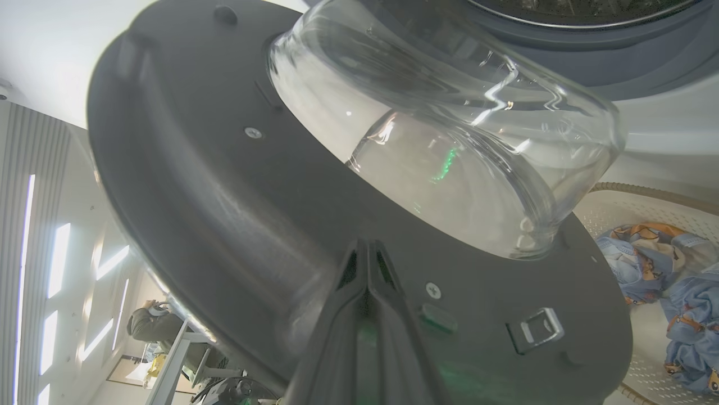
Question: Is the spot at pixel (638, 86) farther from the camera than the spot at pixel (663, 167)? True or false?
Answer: false

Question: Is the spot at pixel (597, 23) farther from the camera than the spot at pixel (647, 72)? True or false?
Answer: true

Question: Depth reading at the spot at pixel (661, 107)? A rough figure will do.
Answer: around 26 centimetres

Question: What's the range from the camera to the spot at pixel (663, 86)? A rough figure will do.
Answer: around 24 centimetres

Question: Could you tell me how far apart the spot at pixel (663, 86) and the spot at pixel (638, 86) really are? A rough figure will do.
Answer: around 2 centimetres

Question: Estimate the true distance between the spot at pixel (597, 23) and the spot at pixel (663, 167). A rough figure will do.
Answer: around 19 centimetres

